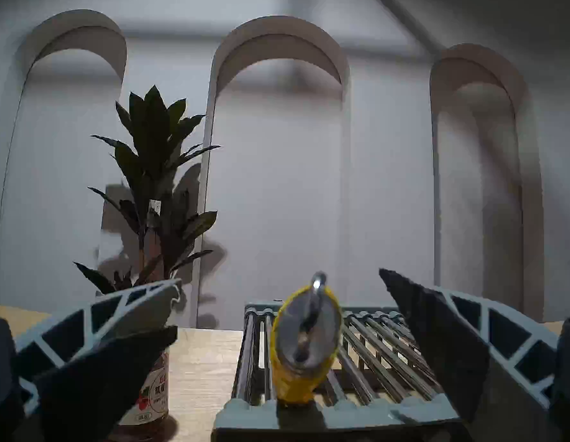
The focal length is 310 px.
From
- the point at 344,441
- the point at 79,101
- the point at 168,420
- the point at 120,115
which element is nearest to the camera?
the point at 344,441

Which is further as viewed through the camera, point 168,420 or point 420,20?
point 420,20

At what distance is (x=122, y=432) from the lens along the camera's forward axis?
0.205 metres

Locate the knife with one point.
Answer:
(304, 342)

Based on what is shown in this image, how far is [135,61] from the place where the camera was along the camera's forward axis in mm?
1614

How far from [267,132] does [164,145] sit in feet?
2.183

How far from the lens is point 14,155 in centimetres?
171.0

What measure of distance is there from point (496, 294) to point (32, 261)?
2.873 meters

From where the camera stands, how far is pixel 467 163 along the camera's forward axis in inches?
76.47

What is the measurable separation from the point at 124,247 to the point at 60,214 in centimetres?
52.9

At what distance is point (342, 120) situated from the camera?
187.9 cm

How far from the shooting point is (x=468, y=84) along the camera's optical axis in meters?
1.981

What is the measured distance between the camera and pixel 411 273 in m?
1.669

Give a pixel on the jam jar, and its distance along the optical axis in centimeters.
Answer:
[150, 399], 21.7 centimeters

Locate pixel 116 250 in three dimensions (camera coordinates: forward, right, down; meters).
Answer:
(1.568, -0.863, 0.156)

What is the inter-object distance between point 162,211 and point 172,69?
0.809 metres

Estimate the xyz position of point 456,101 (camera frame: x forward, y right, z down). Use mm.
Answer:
(1965, 1175, -803)

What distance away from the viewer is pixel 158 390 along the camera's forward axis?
22.4 cm
